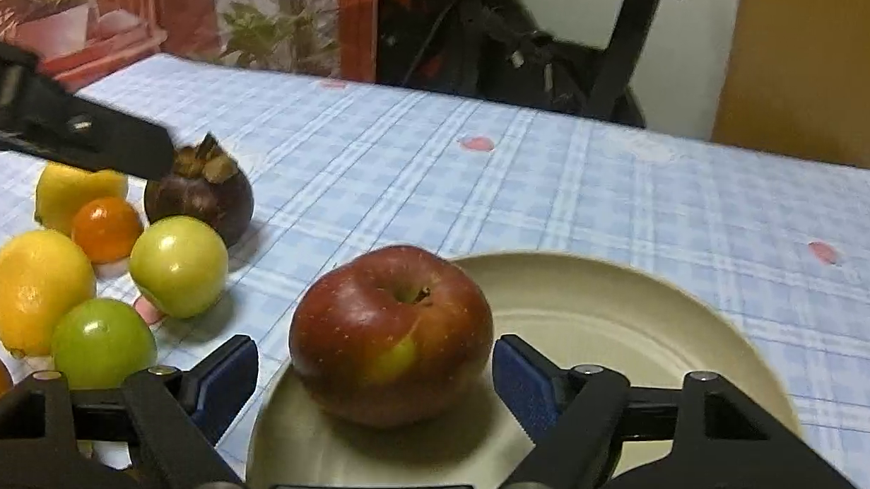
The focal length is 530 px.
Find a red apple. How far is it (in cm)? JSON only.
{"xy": [392, 333], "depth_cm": 13.6}
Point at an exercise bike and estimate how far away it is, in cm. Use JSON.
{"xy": [517, 30], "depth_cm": 82.4}
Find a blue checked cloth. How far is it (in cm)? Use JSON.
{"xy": [586, 198], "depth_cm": 31.4}
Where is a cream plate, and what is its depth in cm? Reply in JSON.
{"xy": [644, 314], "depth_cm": 20.2}
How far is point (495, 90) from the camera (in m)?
1.174
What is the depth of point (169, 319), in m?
0.241
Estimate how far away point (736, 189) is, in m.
0.316
